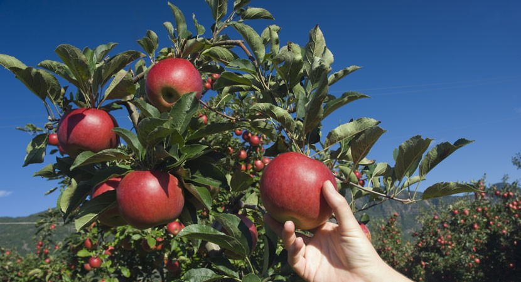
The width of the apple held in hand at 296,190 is 8 centimetres.
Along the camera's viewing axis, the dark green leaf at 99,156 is 50 centimetres out.
